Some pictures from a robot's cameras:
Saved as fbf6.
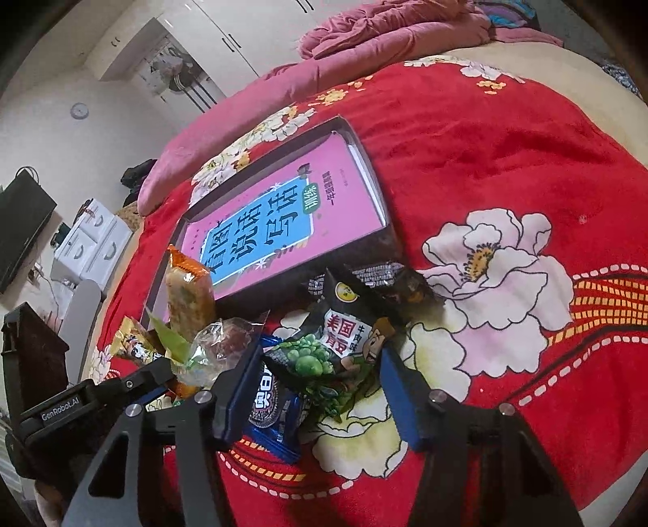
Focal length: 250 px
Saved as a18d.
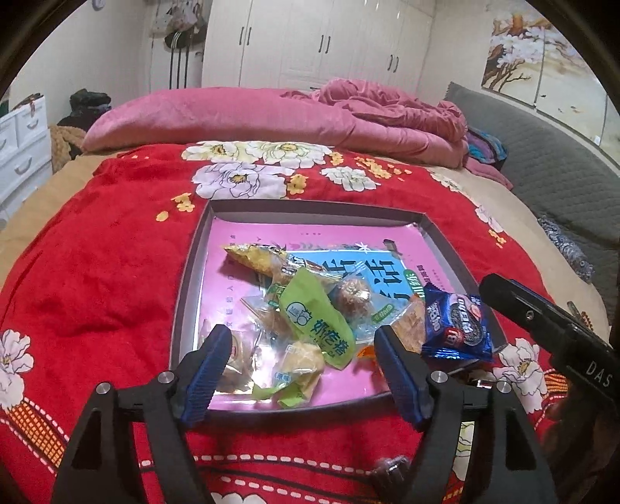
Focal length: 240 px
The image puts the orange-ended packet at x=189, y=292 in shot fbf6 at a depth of 0.15 meters.
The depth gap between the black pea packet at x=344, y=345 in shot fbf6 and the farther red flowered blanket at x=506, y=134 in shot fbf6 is 0.04 meters.
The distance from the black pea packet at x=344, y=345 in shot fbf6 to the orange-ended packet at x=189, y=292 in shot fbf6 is 0.11 meters.
